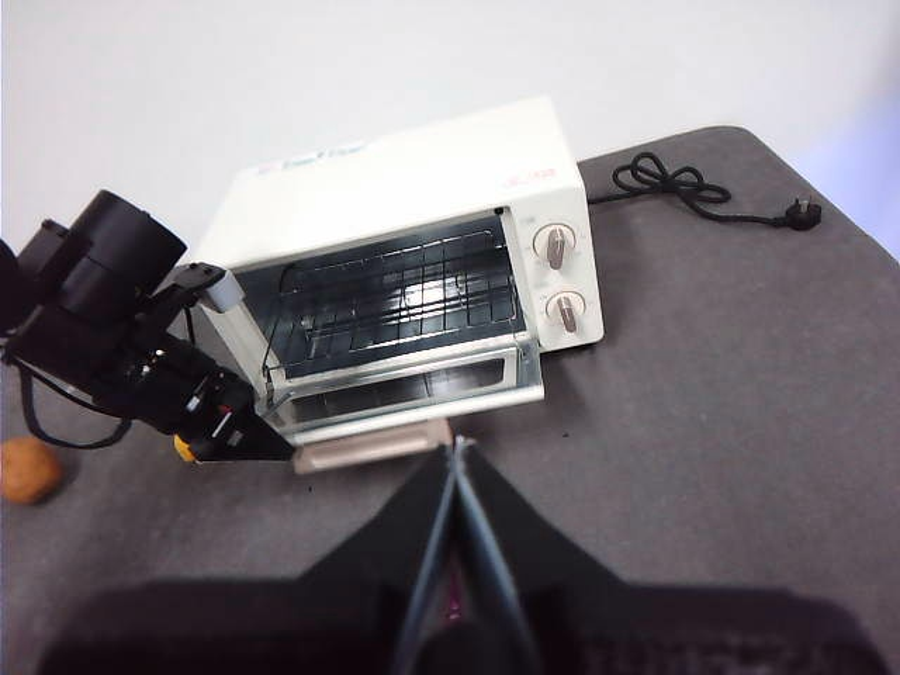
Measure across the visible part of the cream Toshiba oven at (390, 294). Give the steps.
Real size ≈ 35.3 cm
Edges: (222, 336), (591, 245)
Apparent size = sqrt((591 - 222)^2 + (336 - 245)^2) = 380 px
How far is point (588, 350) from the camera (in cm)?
65.8
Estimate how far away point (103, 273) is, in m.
0.40
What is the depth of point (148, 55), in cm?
83.4
